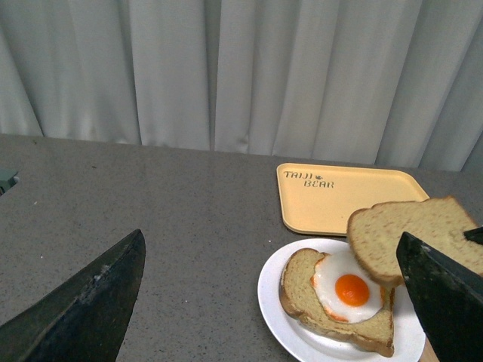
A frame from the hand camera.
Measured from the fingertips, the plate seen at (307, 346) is twenty-eight centimetres away.
